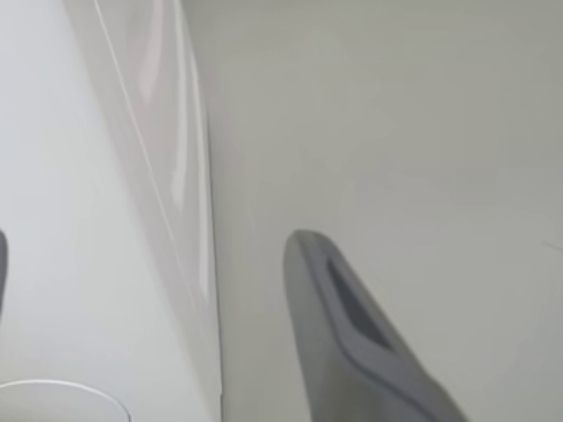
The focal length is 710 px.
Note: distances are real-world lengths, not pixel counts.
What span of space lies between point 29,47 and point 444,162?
1.487 feet

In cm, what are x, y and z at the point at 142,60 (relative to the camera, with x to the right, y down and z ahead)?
(-7.3, -8.1, 37.1)

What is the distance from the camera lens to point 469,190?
0.616 meters

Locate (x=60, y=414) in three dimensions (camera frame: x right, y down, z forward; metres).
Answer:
(-0.136, 0.129, 0.438)

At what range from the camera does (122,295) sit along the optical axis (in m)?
0.360

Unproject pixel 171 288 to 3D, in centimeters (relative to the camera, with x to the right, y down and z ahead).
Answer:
(-5.6, 4.1, 36.7)

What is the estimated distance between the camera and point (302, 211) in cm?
61.9

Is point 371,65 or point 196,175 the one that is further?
point 371,65

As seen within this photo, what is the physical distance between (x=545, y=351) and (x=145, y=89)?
12.60 inches

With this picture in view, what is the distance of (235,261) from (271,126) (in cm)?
16.2

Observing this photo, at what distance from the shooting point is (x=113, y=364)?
0.403 m

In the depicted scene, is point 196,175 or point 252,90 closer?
point 196,175

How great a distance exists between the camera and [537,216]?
0.589 metres

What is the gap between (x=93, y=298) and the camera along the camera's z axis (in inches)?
14.17

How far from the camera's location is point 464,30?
2.480ft

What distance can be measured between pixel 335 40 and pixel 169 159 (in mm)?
417

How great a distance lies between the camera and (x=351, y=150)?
662 mm

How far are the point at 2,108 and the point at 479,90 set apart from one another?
0.518 m

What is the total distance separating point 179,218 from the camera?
404 mm

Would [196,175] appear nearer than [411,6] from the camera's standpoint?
Yes

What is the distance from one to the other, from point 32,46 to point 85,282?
141mm
